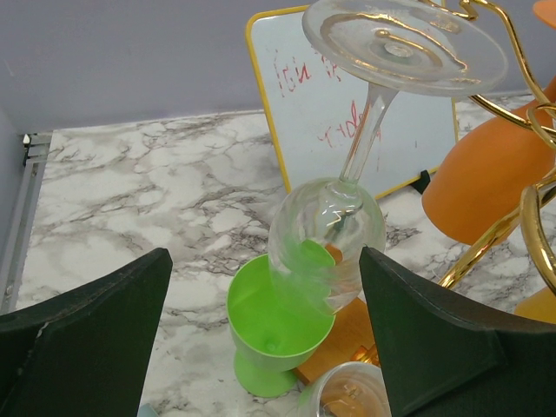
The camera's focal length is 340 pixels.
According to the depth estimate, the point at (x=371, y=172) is 20.2 in from the camera.
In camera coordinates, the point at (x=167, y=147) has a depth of 23.0 in.
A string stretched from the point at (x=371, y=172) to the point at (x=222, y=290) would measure 10.8 in.
